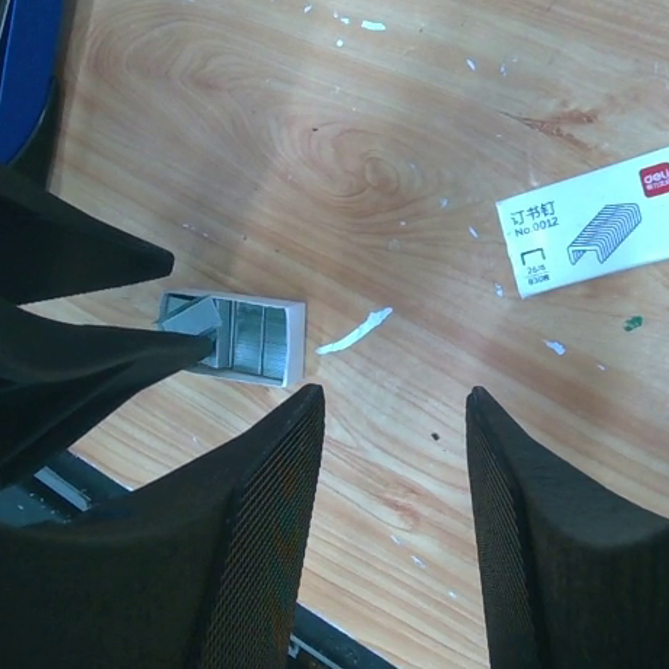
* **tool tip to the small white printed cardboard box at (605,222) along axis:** 55 mm
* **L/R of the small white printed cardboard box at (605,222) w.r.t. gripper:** right
